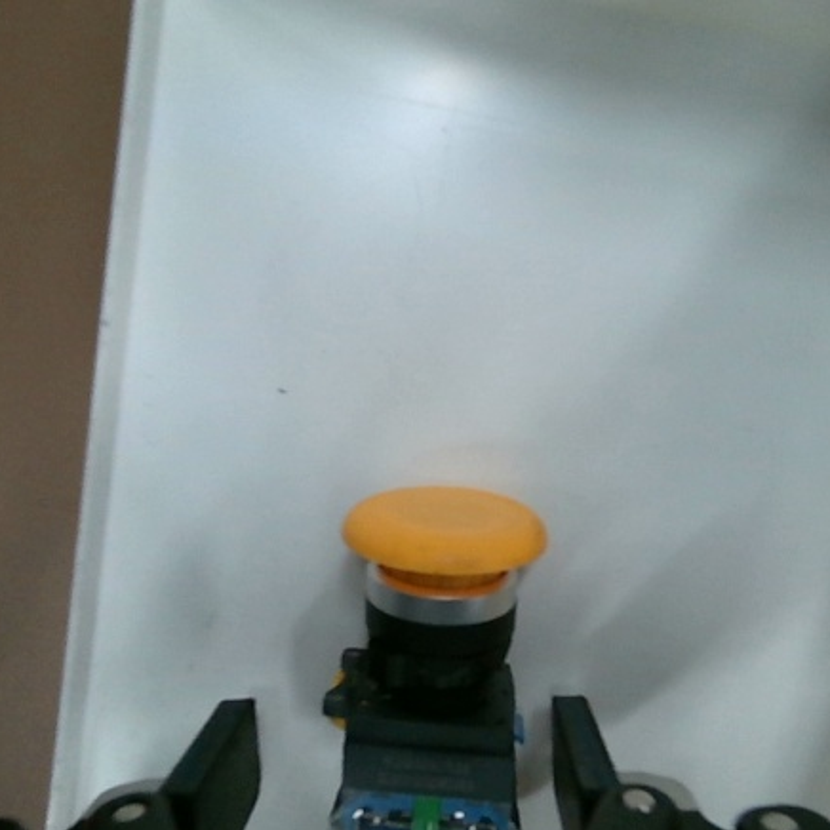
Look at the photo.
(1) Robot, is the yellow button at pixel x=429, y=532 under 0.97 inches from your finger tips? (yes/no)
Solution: No.
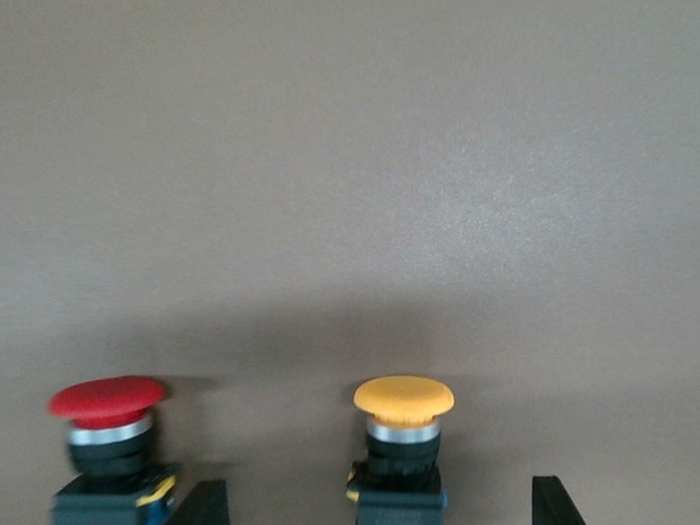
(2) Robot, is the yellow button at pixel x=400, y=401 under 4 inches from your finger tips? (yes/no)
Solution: Yes.
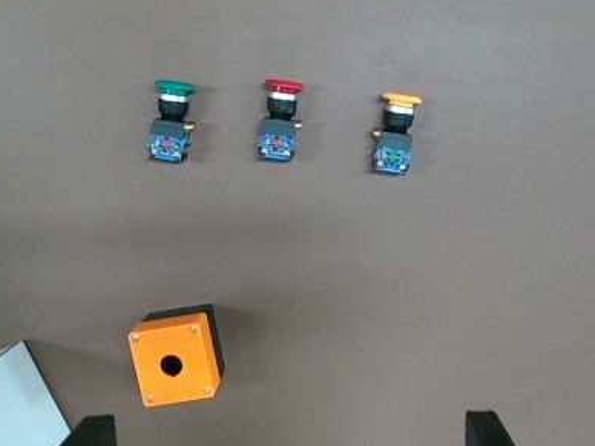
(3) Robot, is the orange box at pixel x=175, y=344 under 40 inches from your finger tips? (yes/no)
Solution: Yes.
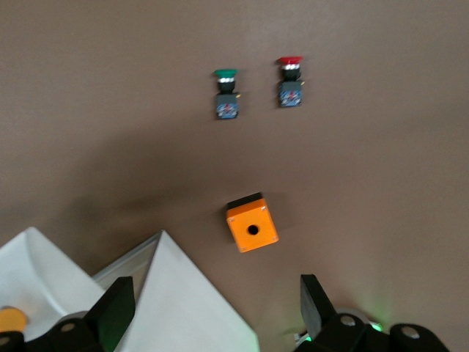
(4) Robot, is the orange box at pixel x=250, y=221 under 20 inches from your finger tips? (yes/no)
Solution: Yes.
